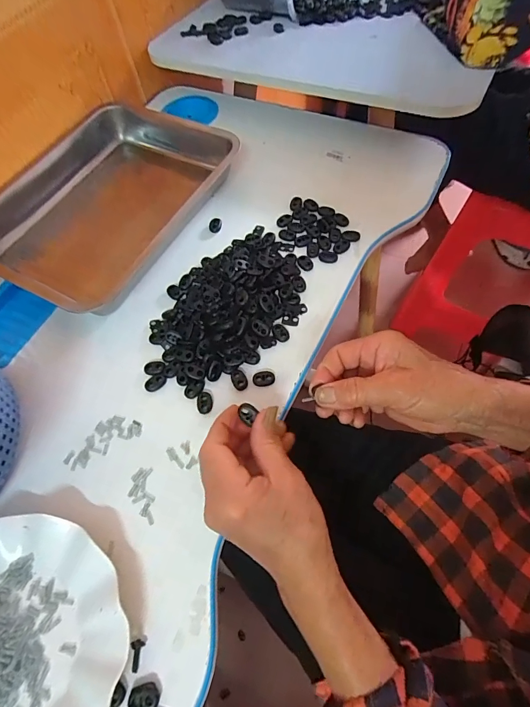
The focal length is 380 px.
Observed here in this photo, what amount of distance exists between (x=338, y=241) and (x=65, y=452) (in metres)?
0.37

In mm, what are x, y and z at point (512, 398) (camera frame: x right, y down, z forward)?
(185, 34, 286)

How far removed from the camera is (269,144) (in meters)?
0.55

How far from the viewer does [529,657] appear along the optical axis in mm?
256

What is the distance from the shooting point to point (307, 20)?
58.3 cm

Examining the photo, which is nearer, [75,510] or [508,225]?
[75,510]

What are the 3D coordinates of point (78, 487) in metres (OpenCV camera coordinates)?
(-0.169, 0.121, 0.346)

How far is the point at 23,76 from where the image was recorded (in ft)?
1.79

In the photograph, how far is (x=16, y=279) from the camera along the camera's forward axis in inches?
16.13

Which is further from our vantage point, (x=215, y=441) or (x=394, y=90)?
(x=394, y=90)

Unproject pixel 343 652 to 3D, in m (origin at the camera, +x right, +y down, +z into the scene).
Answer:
(0.050, 0.191, 0.245)

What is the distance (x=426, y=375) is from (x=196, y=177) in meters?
0.48

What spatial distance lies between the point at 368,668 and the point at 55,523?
0.841 feet

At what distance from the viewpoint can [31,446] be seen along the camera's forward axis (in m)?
0.37

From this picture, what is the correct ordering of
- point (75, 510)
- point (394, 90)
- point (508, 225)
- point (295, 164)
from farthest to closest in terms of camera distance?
1. point (508, 225)
2. point (394, 90)
3. point (295, 164)
4. point (75, 510)

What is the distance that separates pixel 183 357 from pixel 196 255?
0.15m

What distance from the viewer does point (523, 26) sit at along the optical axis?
17.38 inches

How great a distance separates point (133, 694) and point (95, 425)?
212 mm

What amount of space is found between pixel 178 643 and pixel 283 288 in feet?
1.07

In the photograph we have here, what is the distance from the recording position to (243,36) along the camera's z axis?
22.80 inches

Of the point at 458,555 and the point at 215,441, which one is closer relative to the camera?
the point at 215,441

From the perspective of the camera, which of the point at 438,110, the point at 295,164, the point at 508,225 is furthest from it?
the point at 508,225

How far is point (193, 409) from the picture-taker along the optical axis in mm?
369
